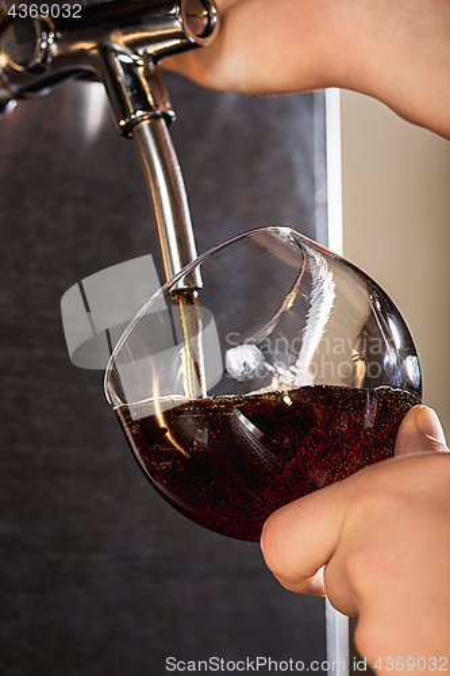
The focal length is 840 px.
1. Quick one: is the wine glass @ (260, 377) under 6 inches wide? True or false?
True
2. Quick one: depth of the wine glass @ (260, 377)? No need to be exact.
10 inches
